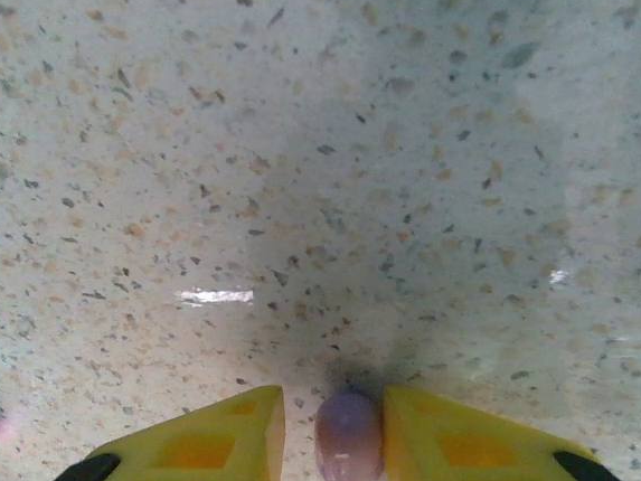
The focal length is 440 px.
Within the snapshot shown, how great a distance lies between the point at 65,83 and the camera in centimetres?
7.3

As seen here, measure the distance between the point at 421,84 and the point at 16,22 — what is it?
0.211ft

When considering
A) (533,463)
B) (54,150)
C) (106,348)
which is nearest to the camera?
(533,463)

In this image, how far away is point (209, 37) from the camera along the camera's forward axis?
65 millimetres

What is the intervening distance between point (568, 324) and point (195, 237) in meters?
0.07

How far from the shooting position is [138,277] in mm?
91

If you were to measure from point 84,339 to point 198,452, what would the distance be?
51 millimetres

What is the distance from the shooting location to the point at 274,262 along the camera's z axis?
8.3cm

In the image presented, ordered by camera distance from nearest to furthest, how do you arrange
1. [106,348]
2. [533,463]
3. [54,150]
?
[533,463]
[54,150]
[106,348]

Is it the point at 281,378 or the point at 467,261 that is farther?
the point at 281,378

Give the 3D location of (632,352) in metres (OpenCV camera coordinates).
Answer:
(0.056, 0.020, 0.077)

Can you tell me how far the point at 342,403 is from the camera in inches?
3.55

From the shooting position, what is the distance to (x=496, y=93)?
61 mm

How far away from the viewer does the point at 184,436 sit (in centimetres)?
7.0

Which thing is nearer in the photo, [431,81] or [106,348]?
[431,81]

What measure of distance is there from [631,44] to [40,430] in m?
0.17

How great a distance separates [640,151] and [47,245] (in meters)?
0.11

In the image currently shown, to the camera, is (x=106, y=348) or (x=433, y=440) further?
(x=106, y=348)

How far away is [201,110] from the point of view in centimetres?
7.1

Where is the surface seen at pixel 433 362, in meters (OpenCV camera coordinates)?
(0.023, 0.024, 0.087)

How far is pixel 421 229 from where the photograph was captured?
0.240 ft

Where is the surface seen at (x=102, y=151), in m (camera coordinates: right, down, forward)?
(-0.039, -0.016, 0.078)

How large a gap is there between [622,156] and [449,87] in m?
0.03
